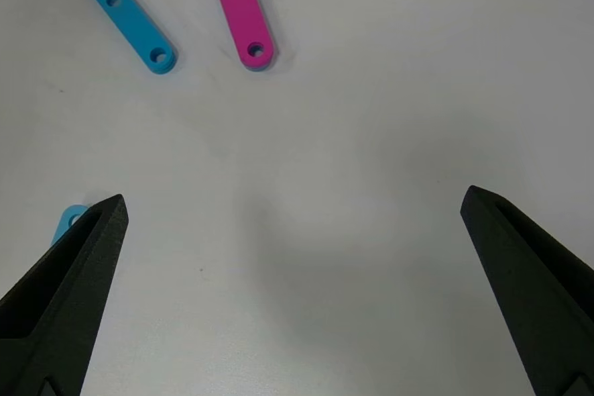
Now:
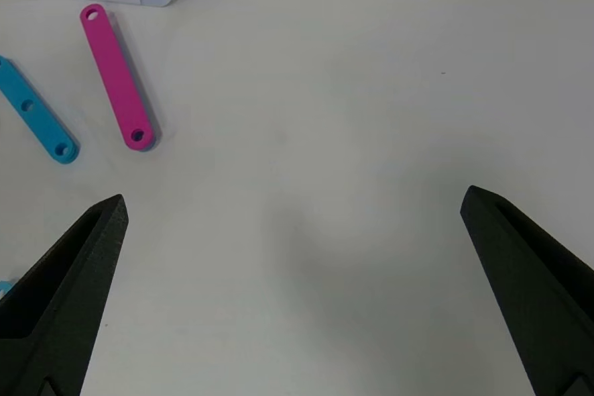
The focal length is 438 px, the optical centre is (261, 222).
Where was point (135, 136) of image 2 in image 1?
[251, 50]
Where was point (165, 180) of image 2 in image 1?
[282, 108]
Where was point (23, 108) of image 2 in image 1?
[109, 2]
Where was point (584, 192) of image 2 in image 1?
out of view
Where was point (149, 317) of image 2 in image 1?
[255, 266]
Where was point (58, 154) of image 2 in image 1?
[153, 60]
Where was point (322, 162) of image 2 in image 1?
[479, 110]
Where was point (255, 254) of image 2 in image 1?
[389, 208]
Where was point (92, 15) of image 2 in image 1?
out of view
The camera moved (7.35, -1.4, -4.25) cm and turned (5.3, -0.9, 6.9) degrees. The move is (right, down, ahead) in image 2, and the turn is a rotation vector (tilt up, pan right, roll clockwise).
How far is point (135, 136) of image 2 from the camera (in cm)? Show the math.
Same point in image 1: (251, 50)
Lens distortion: small
Without the rotation = (251, 50) rotated by (-5.3, 0.9, -6.9) degrees = (241, 97)
Parallax in x = 241 - 135 = 106 px
Pixels from centre = 241 - 261 = -20 px
Depth = (focal length * move right - pixels from centre * move ahead) / parallax = (438 * 7.35 - (-20) * (-4.25)) / 106 = (3219.3 - 85) / 106 = 3134.3 / 106 = 29.6 cm
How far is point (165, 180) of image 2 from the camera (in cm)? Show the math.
Same point in image 1: (282, 108)
Lens distortion: small
Without the rotation = (282, 108) rotated by (-5.3, 0.9, -6.9) degrees = (277, 148)
Parallax in x = 277 - 165 = 112 px
Pixels from centre = 277 - 261 = 16 px
Depth = (focal length * move right - pixels from centre * move ahead) / parallax = (438 * 7.35 - 16 * (-4.25)) / 112 = (3219.3 - (-68)) / 112 = 3287.3 / 112 = 29.4 cm
